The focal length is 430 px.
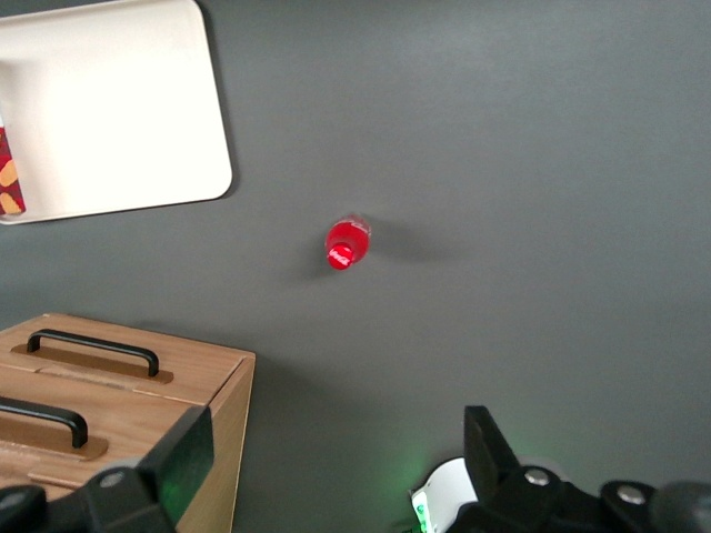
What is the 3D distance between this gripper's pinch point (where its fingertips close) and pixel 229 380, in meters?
0.46

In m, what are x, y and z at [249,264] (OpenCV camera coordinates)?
(-0.162, -0.003, 0.627)

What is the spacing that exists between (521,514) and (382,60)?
1.865 ft

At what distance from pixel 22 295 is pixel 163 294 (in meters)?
0.22

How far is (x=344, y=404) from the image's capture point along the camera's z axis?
2.222ft

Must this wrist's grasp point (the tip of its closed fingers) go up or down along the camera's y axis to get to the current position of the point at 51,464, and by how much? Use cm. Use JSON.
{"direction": "down", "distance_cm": 12.5}

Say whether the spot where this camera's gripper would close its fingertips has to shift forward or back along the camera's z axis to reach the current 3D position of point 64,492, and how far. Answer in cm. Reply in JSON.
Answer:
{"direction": "forward", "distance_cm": 20.3}

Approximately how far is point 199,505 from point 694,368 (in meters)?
0.72

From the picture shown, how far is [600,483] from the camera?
0.70 meters

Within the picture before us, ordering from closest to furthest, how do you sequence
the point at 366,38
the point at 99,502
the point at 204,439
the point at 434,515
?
the point at 99,502
the point at 204,439
the point at 366,38
the point at 434,515

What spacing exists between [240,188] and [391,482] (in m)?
0.53

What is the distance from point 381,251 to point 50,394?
43.3 centimetres

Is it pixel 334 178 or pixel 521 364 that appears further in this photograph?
pixel 521 364

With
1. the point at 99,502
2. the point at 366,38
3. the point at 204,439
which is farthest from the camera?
the point at 366,38

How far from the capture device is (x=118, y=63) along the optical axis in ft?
1.84

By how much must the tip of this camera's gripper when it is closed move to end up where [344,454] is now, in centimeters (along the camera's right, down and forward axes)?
(-1.6, 25.5, 54.4)

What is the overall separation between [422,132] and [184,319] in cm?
44.4

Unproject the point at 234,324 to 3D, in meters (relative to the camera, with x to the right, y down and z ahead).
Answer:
(-0.191, 0.088, 0.650)

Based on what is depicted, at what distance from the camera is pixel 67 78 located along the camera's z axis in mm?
568

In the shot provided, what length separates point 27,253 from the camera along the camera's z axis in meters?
0.63

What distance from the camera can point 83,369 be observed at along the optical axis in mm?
526

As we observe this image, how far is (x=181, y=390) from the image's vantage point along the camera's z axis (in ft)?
1.72

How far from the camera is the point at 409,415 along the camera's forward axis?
678 millimetres

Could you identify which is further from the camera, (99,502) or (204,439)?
(204,439)

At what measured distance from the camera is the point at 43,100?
575 millimetres

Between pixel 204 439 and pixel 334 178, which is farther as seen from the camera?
pixel 334 178

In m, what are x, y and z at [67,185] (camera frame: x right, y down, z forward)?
(-0.417, -0.116, 0.603)
